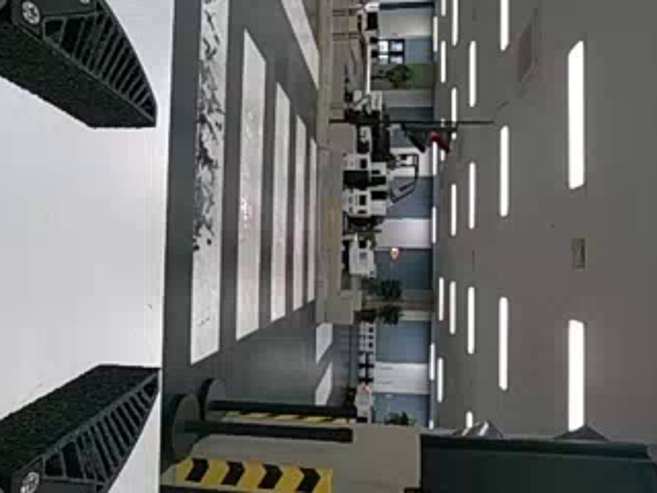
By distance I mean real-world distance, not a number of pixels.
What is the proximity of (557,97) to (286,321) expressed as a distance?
11.545ft

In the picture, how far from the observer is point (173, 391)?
7.246 feet

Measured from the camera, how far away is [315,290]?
6385 mm

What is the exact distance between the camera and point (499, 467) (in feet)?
4.65

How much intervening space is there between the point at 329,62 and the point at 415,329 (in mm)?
8196

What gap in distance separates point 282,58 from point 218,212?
2.25 m

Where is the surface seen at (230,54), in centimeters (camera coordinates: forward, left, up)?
(291.6, 64.3, 126.7)

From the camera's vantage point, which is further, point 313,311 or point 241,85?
point 313,311

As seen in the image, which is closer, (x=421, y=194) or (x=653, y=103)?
(x=653, y=103)

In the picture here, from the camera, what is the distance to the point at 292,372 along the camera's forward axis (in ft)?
16.33

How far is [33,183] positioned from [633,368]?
3557 mm

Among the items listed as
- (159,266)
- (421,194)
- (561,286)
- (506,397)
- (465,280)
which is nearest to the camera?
(159,266)

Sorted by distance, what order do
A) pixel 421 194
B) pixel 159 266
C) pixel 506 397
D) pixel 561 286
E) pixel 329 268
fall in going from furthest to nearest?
1. pixel 421 194
2. pixel 329 268
3. pixel 506 397
4. pixel 561 286
5. pixel 159 266

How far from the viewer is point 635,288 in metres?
2.97

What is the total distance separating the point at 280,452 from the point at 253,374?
121.0 cm

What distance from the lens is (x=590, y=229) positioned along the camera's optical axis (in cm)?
363.2

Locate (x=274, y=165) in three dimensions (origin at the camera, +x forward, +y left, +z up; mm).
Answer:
(4084, 499, 745)

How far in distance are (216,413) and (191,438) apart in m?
0.36

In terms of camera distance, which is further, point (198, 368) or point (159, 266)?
point (198, 368)

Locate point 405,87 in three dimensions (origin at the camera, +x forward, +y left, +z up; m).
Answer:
(12.148, -2.098, 4.348)

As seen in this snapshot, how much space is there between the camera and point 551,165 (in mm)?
4515

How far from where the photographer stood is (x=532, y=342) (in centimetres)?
496.5

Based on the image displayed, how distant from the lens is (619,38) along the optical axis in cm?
324.3
